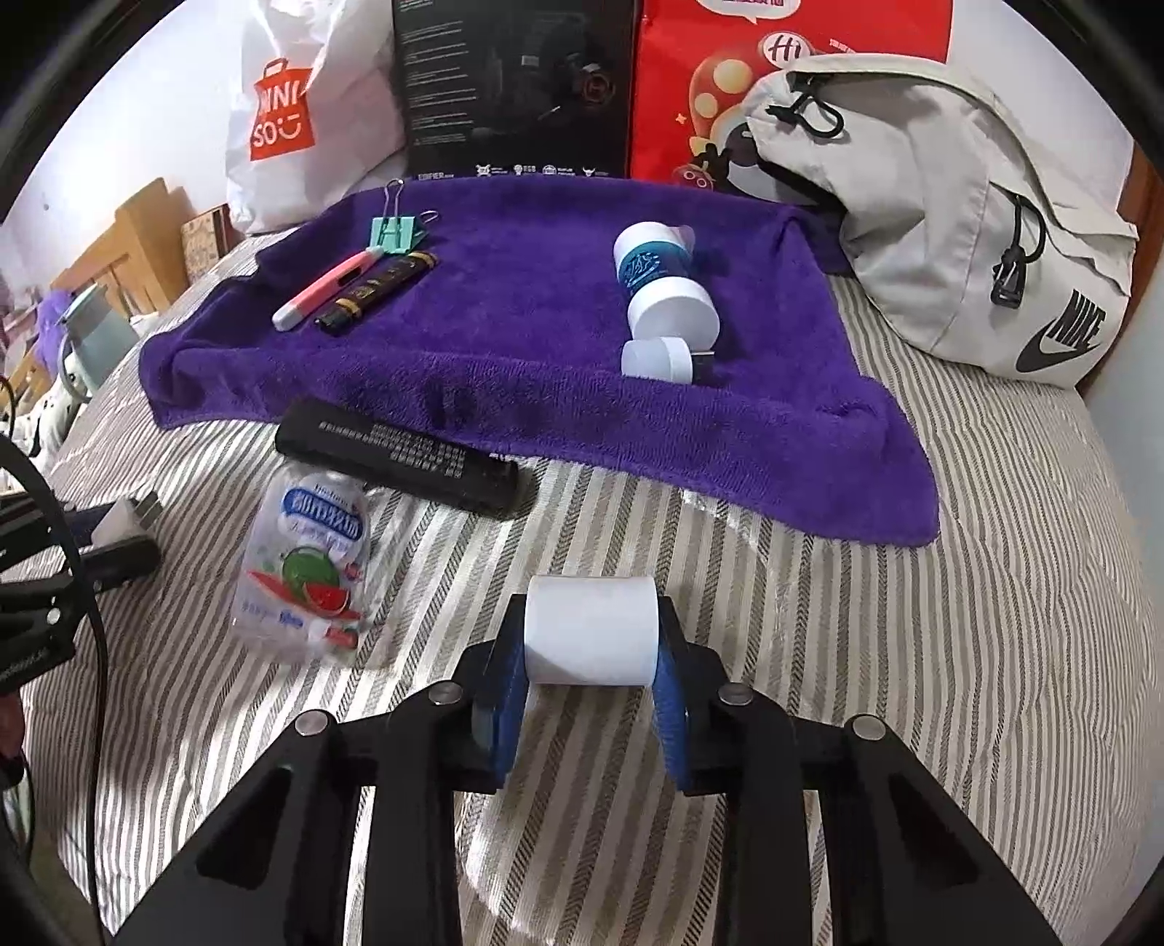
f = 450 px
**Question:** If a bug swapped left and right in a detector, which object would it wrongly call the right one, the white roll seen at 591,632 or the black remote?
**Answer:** the black remote

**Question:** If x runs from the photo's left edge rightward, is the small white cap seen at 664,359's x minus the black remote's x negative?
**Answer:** no

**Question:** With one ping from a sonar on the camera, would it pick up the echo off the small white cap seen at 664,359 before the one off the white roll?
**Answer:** no

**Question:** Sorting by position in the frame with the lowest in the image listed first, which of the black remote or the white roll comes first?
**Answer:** the white roll

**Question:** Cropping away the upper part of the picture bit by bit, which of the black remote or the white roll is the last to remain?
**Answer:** the white roll

